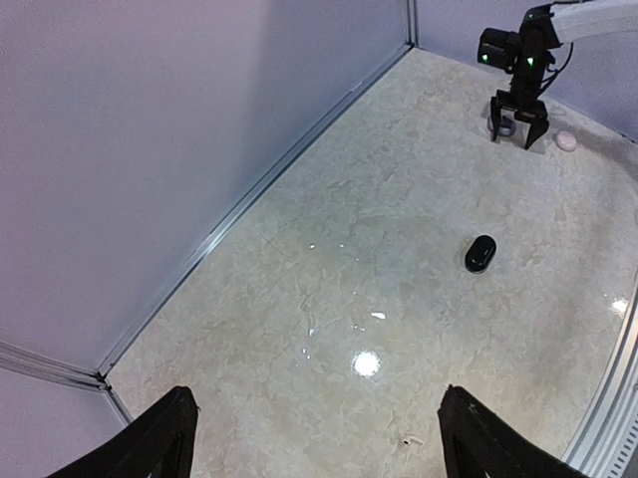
- depth reading for point (x=349, y=95) (centimeters): 77.1
- depth reading for point (x=494, y=174) (centimeters): 58.4
- point (x=500, y=72) depth from viewpoint (centimeters): 72.2
- more distant: point (x=464, y=160) or point (x=495, y=426): point (x=464, y=160)
- camera proximity point (x=342, y=35) vs point (x=531, y=420): point (x=531, y=420)
